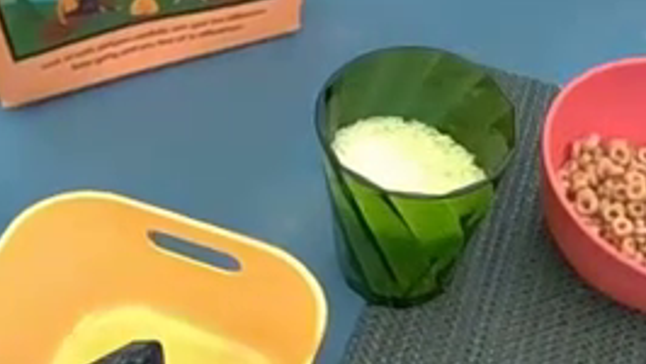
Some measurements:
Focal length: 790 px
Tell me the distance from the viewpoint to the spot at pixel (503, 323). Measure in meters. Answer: Approx. 0.411 m.
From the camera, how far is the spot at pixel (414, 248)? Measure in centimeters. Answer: Approx. 36.1 cm.
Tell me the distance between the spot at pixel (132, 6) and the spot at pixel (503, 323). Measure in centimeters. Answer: Approx. 28.1 cm.
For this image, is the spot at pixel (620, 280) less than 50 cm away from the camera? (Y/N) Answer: Y.
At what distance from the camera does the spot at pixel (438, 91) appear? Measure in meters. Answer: Approx. 0.378 m.
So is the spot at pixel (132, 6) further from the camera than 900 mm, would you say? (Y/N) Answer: N.
